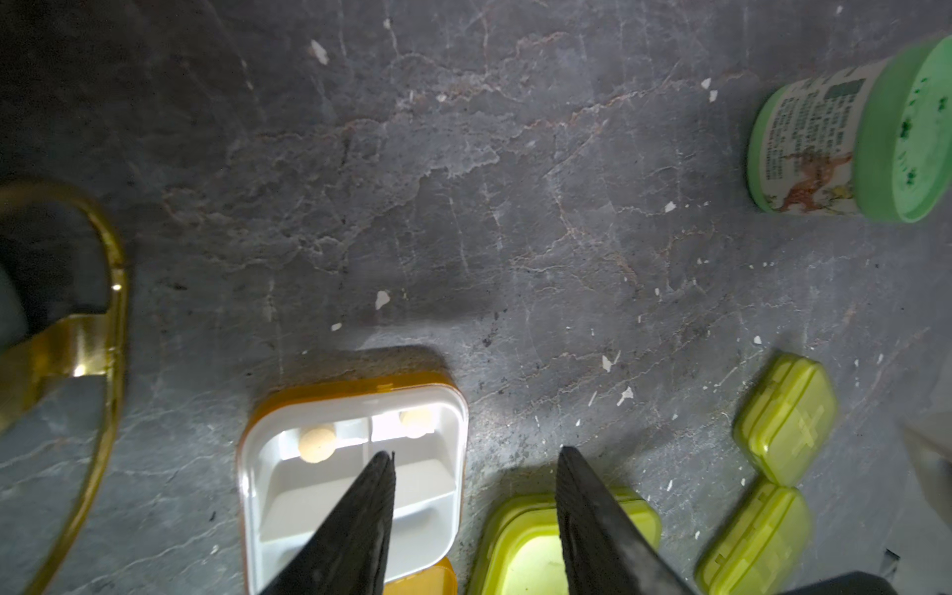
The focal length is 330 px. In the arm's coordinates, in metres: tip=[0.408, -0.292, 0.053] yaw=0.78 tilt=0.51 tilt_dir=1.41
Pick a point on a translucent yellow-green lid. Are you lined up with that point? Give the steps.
Translucent yellow-green lid: at (788, 416)
Going straight down, the gripper lands at: (446, 425)
Offset right in the picture ≈ 0.212 m
Offset up in the picture ≈ -0.043 m (as if seen from straight overhead; perspective puts the point's pixel above the landing spot)
Picture right, in the arm's axes = (cos(yaw), sin(yaw)) = (cos(0.78), sin(0.78)) = (0.711, 0.703)
Picture up, in the arm's axes = (-sin(yaw), cos(yaw)) = (-0.703, 0.711)
Move = offset right × picture right + offset up × picture up = 0.212 × (0.711, 0.703) + (-0.043) × (-0.703, 0.711) = (0.181, 0.118) m
Target = tip + move = (0.408, -0.292) + (0.181, 0.118) = (0.589, -0.174) m
Length of the move = √(0.181² + 0.118²) = 0.216 m
Lined up (within 0.02 m)? 0.216 ≥ 0.02, so no
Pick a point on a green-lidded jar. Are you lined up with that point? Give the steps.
Green-lidded jar: at (851, 139)
Going straight down, the gripper lands at: (446, 425)
Offset right in the picture ≈ 0.164 m
Offset up in the picture ≈ 0.096 m
Picture right, in the arm's axes = (cos(yaw), sin(yaw)) = (cos(0.78), sin(0.78)) = (0.711, 0.703)
Picture up, in the arm's axes = (-sin(yaw), cos(yaw)) = (-0.703, 0.711)
Move = offset right × picture right + offset up × picture up = 0.164 × (0.711, 0.703) + 0.096 × (-0.703, 0.711) = (0.049, 0.184) m
Target = tip + move = (0.408, -0.292) + (0.049, 0.184) = (0.457, -0.108) m
Length of the move = √(0.049² + 0.184²) = 0.190 m
Lined up (within 0.02 m)? 0.190 ≥ 0.02, so no
